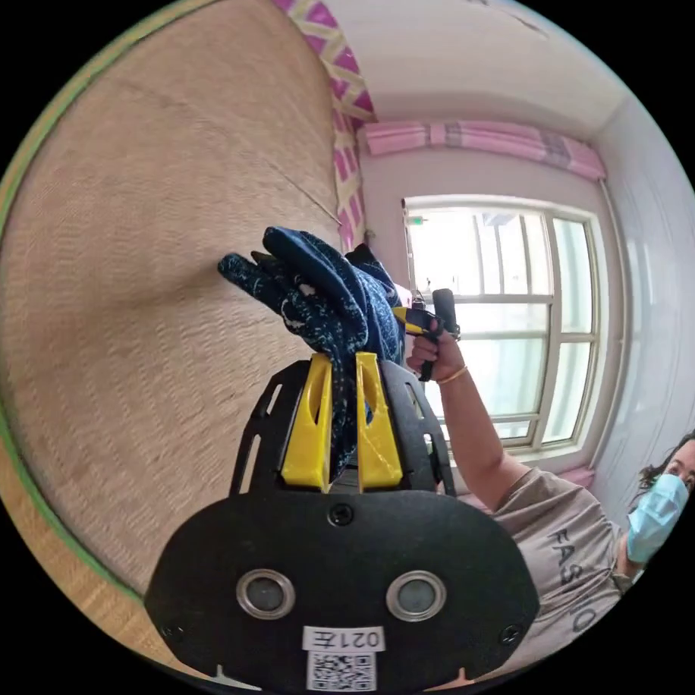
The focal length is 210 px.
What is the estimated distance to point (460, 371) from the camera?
36.7 centimetres

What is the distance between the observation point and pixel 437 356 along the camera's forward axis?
37.5 centimetres

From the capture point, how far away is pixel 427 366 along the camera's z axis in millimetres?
380

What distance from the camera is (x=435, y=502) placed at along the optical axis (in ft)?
0.153

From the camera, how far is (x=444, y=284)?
1.406 m

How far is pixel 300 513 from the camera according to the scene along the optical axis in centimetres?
4.5
